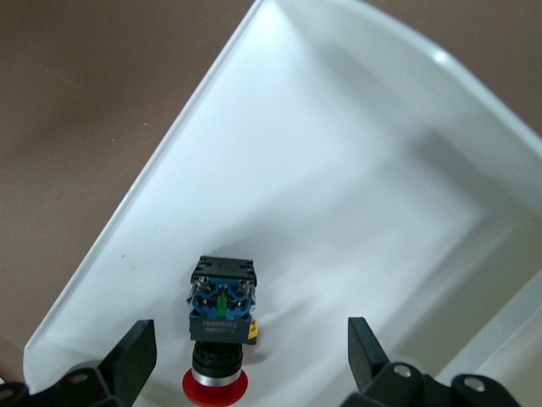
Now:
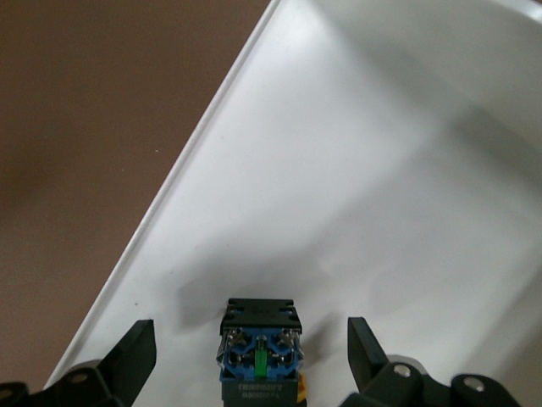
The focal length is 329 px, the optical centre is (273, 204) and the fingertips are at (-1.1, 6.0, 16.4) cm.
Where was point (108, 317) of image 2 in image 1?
[99, 265]
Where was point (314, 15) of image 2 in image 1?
[286, 26]
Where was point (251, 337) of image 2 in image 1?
[214, 285]
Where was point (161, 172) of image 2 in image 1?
[148, 145]
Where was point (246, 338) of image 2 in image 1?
[211, 286]
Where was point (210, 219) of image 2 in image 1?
[188, 189]
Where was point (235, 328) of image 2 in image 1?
[202, 277]
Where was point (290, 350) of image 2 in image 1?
[246, 297]
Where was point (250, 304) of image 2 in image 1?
[217, 261]
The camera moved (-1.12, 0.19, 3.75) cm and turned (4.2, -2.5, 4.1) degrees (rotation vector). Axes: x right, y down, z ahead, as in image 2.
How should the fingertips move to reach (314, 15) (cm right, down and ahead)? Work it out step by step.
Match in image 1: (286, 26)
Lens distortion: small
Corrected for the turn = (286, 26) rotated by (-4.2, 2.5, -4.1) degrees = (288, 55)
Disparity in y = 55 − 15 = 40 px
Pixels from centre = 55 − 204 = -149 px
Depth = (focal length × move down − pixels from centre × move ahead) / disparity = (329 × 0.19 − (-149) × 3.75) / 40 = (62.51 − (-558.75)) / 40 = 621.26 / 40 = 15.5 cm
Right of the camera = (x − centre x) × depth / focal length = (314 − 273) × 15.5 / 329 = 1.9 cm
Down from the camera = (y − centre y) × depth / focal length = (15 − 204) × 15.5 / 329 = -8.9 cm
From the fingertips = (right, down, depth) − fingertips = (1.9, -8.9, 15.5) − (-1.1, 6.0, 16.4) = (3.0, -14.9, -0.9) cm
If I closed now, would that point be between the fingertips? no
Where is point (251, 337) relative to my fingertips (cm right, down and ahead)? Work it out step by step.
Match in image 1: (214, 285)
Lens distortion: small
Corrected for the turn = (214, 285) rotated by (-4.2, 2.5, -4.1) degrees = (234, 314)
Disparity in y = 314 − 337 = -23 px
Pixels from centre = 314 − 204 = 110 px
Depth = (focal length × move down − pixels from centre × move ahead) / disparity = (329 × 0.19 − 110 × 3.75) / (-23) = (62.51 − 412.5) / (-23) = -349.99 / (-23) = 15.2 cm
Right of the camera = (x − centre x) × depth / focal length = (251 − 273) × 15.2 / 329 = -1.0 cm
Down from the camera = (y − centre y) × depth / focal length = (337 − 204) × 15.2 / 329 = 6.1 cm
From the fingertips = (right, down, depth) − fingertips = (-1.0, 6.1, 15.2) − (-1.1, 6.0, 16.4) = (0.1, 0.1, -1.2) cm
If I closed now, would that point be between the fingertips? yes
